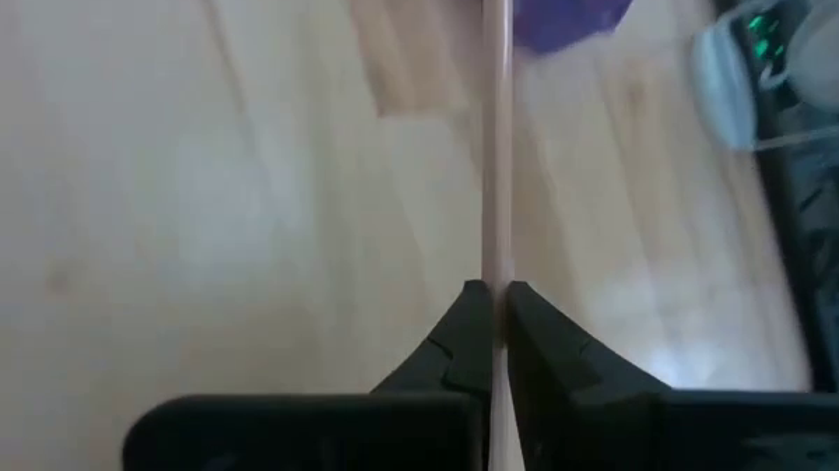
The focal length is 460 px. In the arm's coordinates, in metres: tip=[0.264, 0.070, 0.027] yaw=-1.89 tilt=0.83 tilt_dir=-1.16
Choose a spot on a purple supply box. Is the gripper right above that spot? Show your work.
Purple supply box: pixel (574, 0)
Where the gripper would land: (385, 297)
Offset right in the picture: about 0.063 m
Offset up in the picture: about 0.117 m
Picture right, in the arm's axes = (cos(yaw), sin(yaw)) = (cos(-1.89), sin(-1.89)) = (-0.314, -0.949)
Picture up, in the arm's axes = (-sin(yaw), cos(yaw)) = (0.949, -0.314)
Move = offset right * picture right + offset up * picture up = 0.063 * (-0.314, -0.949) + 0.117 * (0.949, -0.314) = (0.091, -0.097) m
New position = tip + move = (0.264, 0.070) + (0.091, -0.097) = (0.355, -0.027) m
Distance to move = sqrt(0.091^2 + (-0.097)^2) = 0.133 m
Lined up (within 0.02 m)? 0.133 >= 0.02, so no
